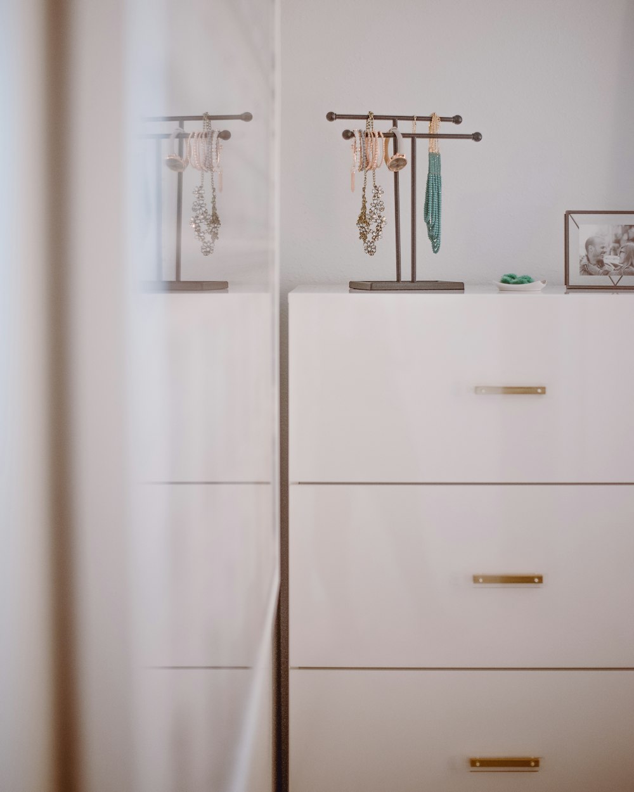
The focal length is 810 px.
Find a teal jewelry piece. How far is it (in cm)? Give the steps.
Location: (433, 189)
Edges: (434, 113), (434, 252)
Span in pixels = 252 - 113 = 139 px
Physical span ≈ 22.1 cm
Distance = focal length × physical span / span in pixels = 810 × 22.1 / 139 = 128.8 cm
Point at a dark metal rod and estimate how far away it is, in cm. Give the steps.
Location: (396, 208)
Edges: (395, 118), (398, 281)
Span in pixels = √((398 - 395)² + (281 - 118)²) = 163 px
Physical span ≈ 25.9 cm
Distance = focal length × physical span / span in pixels = 810 × 25.9 / 163 = 128.7 cm
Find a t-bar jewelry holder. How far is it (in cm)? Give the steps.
Location: (397, 216)
Edges: (403, 116), (408, 291)
Span in pixels = √((408 - 403)² + (291 - 116)²) = 175 px
Physical span ≈ 25.9 cm
Distance = focal length × physical span / span in pixels = 810 × 25.9 / 175 = 119.9 cm
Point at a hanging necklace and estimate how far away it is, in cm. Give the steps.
Location: (377, 193)
Edges: (371, 111), (371, 255)
Span in pixels = 255 - 111 = 144 px
Physical span ≈ 23.0 cm
Distance = focal length × physical span / span in pixels = 810 × 23.0 / 144 = 129.4 cm
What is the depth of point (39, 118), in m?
0.435
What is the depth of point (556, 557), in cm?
115.8
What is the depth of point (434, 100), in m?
1.426
